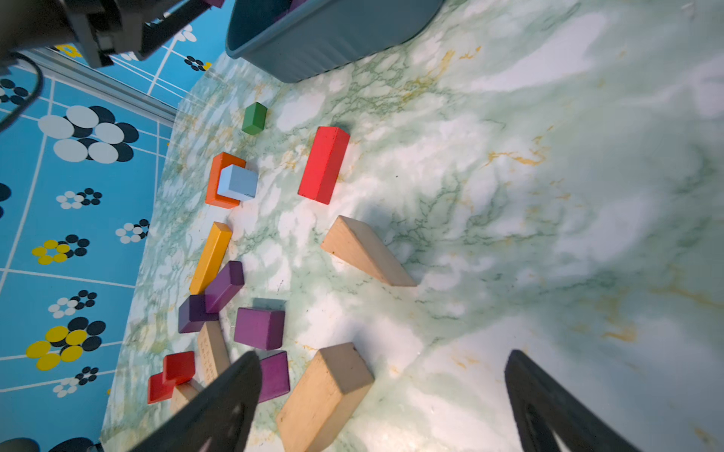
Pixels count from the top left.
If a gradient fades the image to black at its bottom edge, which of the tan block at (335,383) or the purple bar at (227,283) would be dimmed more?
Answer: the tan block
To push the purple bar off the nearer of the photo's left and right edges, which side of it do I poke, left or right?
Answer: right
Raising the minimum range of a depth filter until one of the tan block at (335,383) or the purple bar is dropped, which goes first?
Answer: the tan block
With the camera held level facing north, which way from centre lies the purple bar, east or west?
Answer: west
